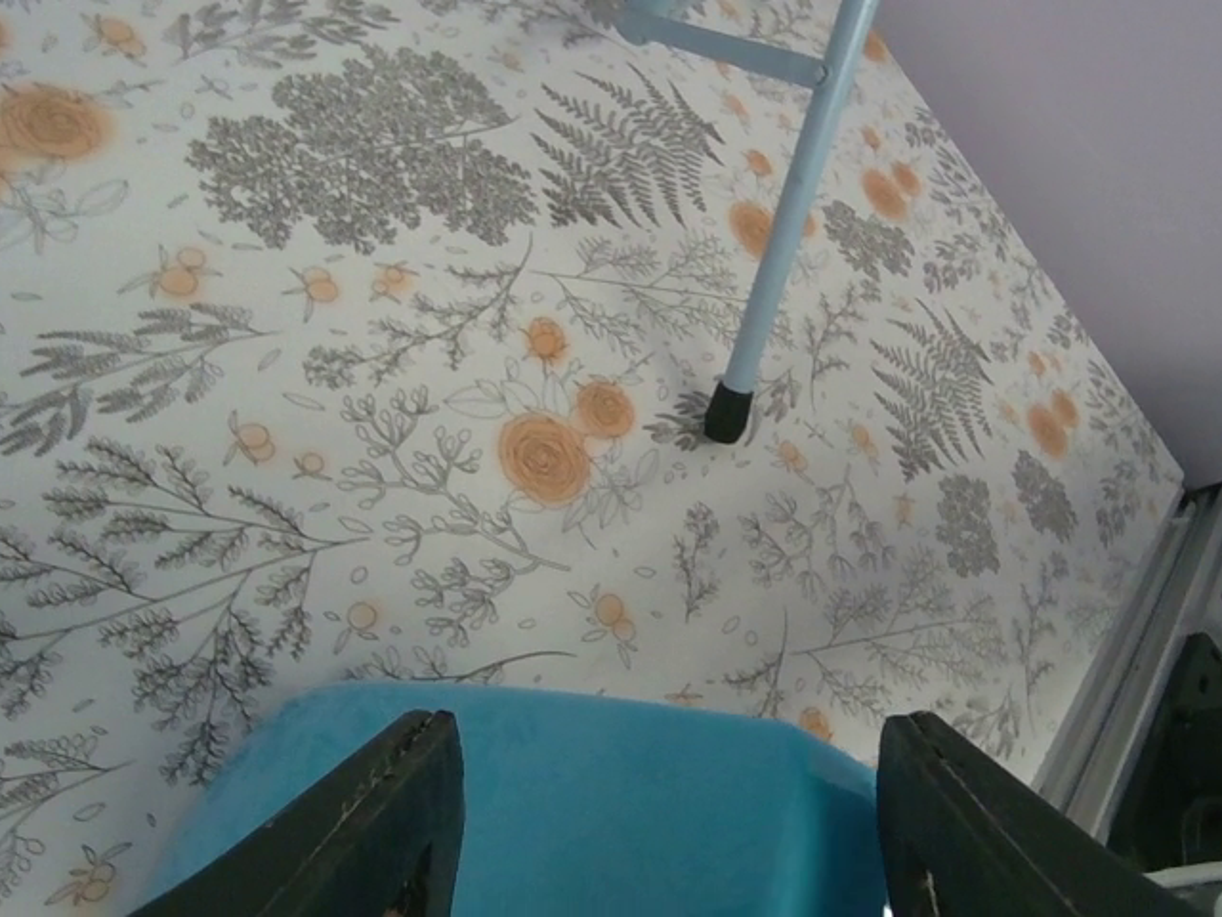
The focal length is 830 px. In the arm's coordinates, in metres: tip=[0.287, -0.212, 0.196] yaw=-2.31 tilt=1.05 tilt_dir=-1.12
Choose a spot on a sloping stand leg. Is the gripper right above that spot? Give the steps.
Sloping stand leg: at (842, 48)
Going straight down, the gripper lands at: (609, 772)
Offset right in the image ≈ 0.109 m
Offset up in the image ≈ 0.268 m
Image right, in the arm's axes = (cos(yaw), sin(yaw)) = (cos(-2.31), sin(-2.31)) = (-0.674, -0.739)
Image up, in the arm's axes = (-sin(yaw), cos(yaw)) = (0.739, -0.674)
Move = offset right · image right + offset up · image up = 0.109 · (-0.674, -0.739) + 0.268 · (0.739, -0.674) = (0.125, -0.261) m
Goal = tip + move = (0.287, -0.212) + (0.125, -0.261) = (0.412, -0.473) m
Length of the move = √(0.125² + (-0.261)²) = 0.289 m
Lined up (within 0.02 m)? 0.289 ≥ 0.02, so no
